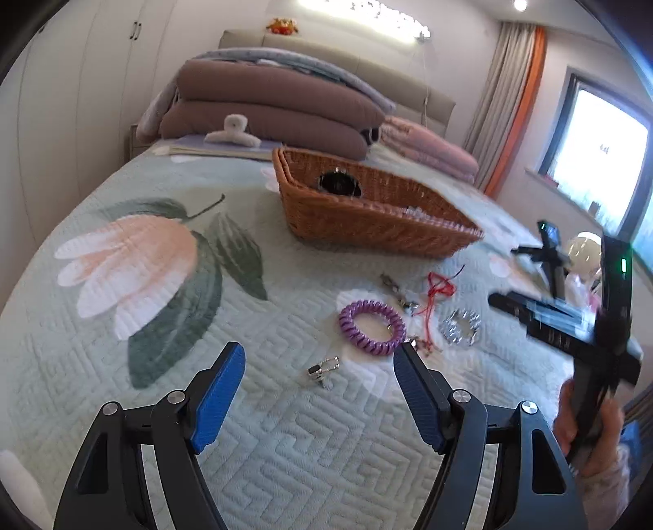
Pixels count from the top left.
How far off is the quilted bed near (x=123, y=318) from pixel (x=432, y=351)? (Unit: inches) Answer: about 9.7 in
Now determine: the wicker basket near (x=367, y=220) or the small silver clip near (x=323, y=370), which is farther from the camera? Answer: the wicker basket
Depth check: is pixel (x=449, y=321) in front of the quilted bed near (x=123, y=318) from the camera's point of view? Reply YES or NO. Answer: NO
